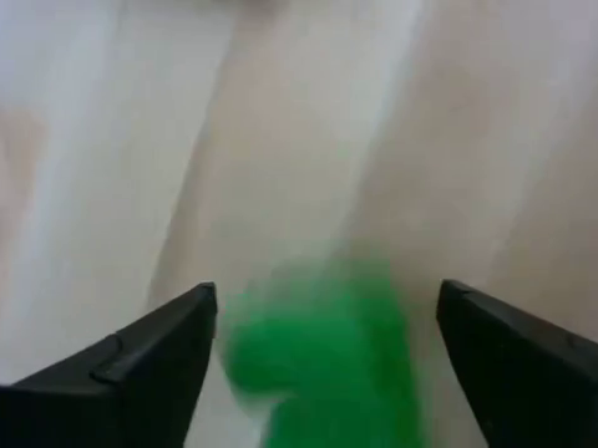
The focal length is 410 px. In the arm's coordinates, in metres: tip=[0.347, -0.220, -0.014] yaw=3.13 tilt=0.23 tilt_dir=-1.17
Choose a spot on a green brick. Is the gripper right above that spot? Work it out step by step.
Green brick: pixel (320, 355)
Where the gripper would land: (330, 298)
Gap right in the image: about -0.002 m
Gap up in the image: about -0.013 m
Image right, in the arm's axes = (cos(yaw), sin(yaw)) = (cos(3.13), sin(3.13)) = (-1.000, 0.012)
Image up, in the arm's axes = (-sin(yaw), cos(yaw)) = (-0.012, -1.000)
Move = gap right * image right + gap up * image up = -0.002 * (-1.000, 0.012) + (-0.013) * (-0.012, -1.000) = (0.002, 0.013) m
Target = tip + move = (0.347, -0.220) + (0.002, 0.013) = (0.349, -0.207) m
Distance to move = sqrt(0.002^2 + 0.013^2) = 0.013 m
Lined up (within 0.02 m)? 0.013 < 0.02, so yes
